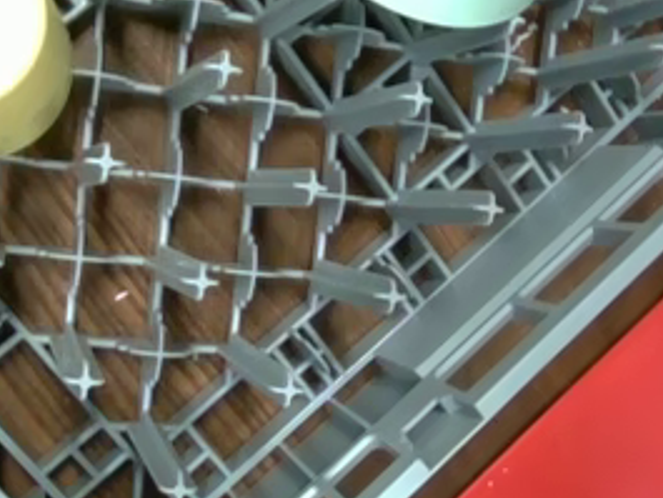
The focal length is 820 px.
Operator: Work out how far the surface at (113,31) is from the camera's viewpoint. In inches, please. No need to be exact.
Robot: 14 inches
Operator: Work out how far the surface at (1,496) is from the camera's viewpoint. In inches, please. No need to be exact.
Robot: 10 inches
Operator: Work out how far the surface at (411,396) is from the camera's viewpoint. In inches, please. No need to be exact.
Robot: 14 inches
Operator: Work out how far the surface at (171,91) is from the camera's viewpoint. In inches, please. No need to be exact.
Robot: 13 inches
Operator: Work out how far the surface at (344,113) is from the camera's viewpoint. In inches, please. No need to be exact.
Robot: 14 inches
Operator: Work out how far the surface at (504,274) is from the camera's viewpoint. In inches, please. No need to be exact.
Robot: 15 inches
